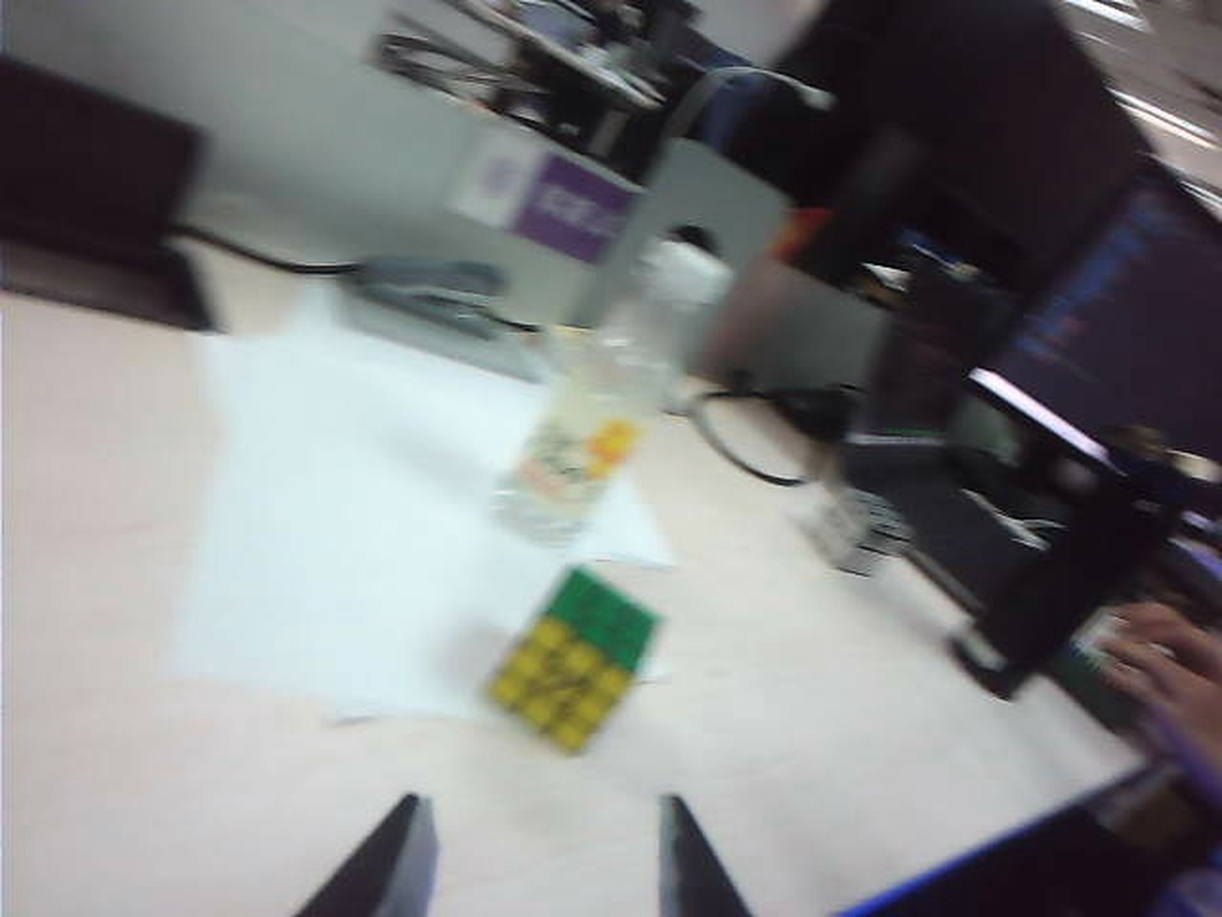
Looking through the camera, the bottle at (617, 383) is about 51.2 cm away.
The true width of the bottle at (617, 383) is 5.8 cm.
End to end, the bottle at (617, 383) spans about 20.5 cm.
